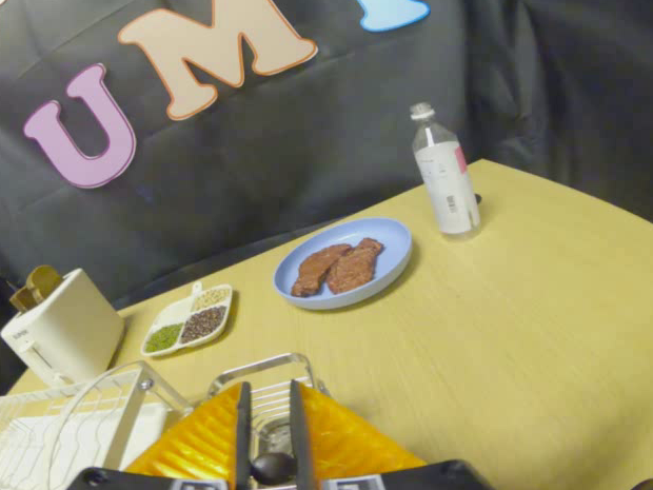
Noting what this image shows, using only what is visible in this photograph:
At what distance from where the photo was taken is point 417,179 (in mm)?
692

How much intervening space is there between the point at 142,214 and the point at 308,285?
20.64 inches

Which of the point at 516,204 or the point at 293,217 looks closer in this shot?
the point at 516,204

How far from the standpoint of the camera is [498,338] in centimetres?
27.1

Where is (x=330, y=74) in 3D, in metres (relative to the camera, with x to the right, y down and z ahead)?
(0.021, -0.394, 0.620)

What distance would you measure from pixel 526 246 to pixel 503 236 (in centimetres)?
4.0

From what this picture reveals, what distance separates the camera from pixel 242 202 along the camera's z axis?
75.3cm

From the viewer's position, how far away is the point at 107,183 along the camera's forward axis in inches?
27.21

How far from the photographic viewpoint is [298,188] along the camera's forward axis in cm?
73.4

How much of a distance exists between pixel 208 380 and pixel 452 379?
0.900ft

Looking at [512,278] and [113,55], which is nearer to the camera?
[512,278]

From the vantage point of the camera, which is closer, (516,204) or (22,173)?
(516,204)

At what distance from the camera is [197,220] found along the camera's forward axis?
766mm

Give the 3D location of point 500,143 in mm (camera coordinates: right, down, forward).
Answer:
(383, -245, 645)

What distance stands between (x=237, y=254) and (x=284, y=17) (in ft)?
2.101

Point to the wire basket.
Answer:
[262,381]

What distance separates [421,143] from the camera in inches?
15.26

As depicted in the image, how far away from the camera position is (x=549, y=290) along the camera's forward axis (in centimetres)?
28.6
